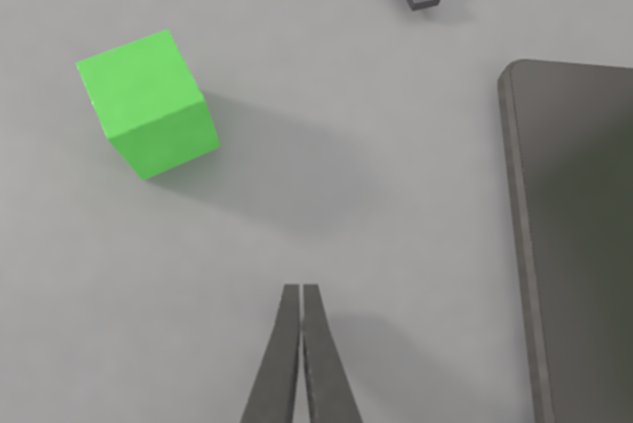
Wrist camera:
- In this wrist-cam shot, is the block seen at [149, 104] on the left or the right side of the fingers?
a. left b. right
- a
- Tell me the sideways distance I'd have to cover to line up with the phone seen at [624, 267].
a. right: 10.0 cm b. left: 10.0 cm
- a
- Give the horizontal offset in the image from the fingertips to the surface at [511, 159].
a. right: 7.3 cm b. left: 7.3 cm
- a
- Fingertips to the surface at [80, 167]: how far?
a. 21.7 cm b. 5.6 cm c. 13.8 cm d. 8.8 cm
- d
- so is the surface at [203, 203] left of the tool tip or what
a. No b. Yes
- b
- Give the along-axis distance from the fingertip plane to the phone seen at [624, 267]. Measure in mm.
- 6 mm.
